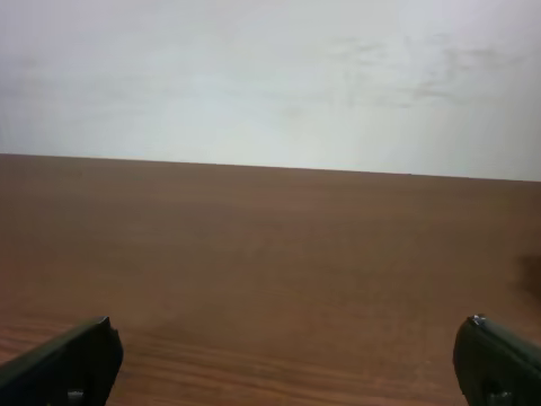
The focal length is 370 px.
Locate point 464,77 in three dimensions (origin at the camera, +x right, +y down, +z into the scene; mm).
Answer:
(279, -180, 511)

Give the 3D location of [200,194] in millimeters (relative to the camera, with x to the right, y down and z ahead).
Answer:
(-104, -12, 550)

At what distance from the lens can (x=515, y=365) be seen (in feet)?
0.227

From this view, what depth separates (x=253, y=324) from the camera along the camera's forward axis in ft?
1.060

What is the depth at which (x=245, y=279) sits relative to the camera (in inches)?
14.83

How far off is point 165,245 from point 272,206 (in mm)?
154

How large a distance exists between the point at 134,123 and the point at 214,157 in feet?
0.500

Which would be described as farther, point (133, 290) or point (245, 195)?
point (245, 195)

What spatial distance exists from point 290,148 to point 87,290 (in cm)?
37.3

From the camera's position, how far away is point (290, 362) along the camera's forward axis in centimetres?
28.6

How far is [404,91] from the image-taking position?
0.536 metres

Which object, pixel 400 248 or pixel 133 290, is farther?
pixel 400 248

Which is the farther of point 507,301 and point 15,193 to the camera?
point 15,193

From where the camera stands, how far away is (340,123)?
1.897 ft

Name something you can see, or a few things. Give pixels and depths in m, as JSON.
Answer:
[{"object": "pale wall", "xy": [267, 79], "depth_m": 0.568}]

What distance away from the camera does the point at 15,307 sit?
1.158 ft

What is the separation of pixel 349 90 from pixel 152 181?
34.1cm

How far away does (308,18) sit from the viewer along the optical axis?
515 mm
